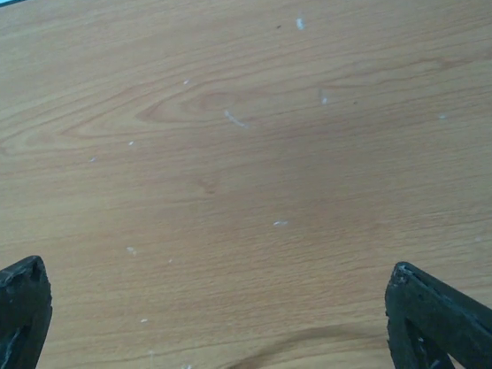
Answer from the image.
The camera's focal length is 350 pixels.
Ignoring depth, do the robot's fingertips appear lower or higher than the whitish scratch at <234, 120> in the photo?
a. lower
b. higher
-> a.
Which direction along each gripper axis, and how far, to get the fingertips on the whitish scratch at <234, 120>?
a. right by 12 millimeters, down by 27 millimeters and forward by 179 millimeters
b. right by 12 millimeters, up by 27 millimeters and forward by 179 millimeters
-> a.
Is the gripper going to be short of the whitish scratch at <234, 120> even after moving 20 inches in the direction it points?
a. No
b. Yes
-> a.
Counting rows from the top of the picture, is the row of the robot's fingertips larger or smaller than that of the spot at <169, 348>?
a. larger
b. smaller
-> b.
